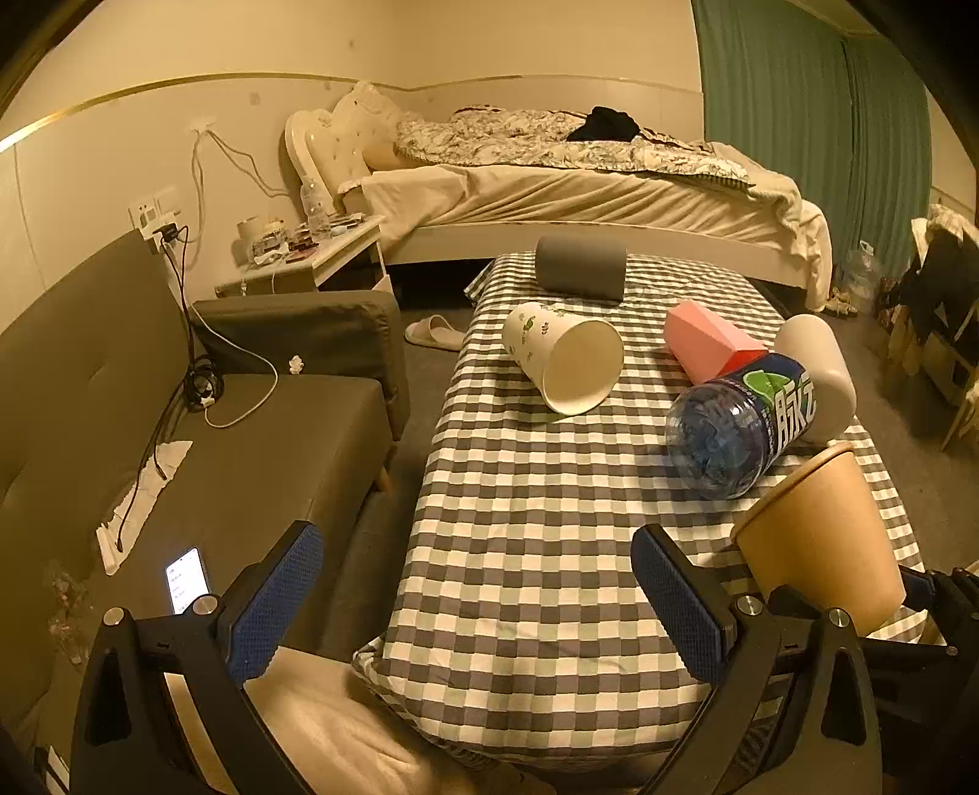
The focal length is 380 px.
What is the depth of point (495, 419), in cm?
27.2
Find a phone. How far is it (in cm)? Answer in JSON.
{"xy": [185, 575], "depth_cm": 38.1}
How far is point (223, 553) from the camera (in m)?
0.430
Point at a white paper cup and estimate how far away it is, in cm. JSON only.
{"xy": [573, 357], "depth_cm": 24.7}
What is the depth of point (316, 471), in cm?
54.3
